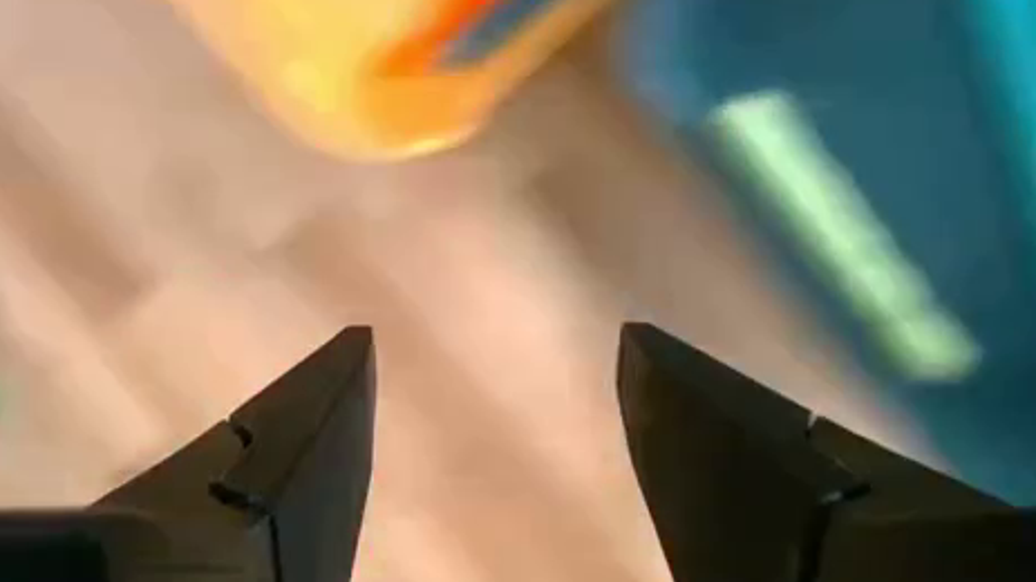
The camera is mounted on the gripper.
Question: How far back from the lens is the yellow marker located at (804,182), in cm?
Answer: 24.7 cm.

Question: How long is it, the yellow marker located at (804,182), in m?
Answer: 0.122 m.

